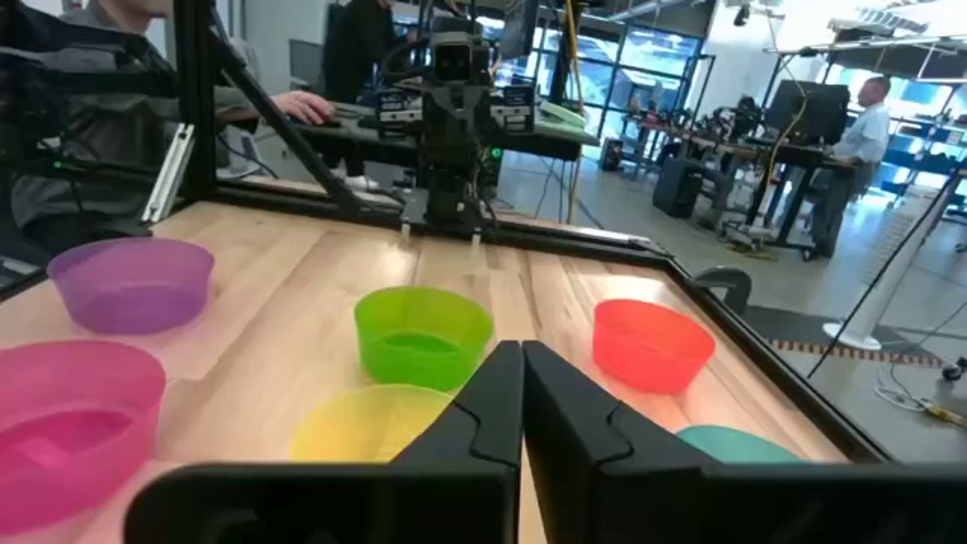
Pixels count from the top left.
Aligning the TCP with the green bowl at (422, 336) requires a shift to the left.
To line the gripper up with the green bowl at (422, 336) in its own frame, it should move 0.068 meters to the left and 0.167 meters down.
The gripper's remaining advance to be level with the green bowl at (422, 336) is 0.329 meters.
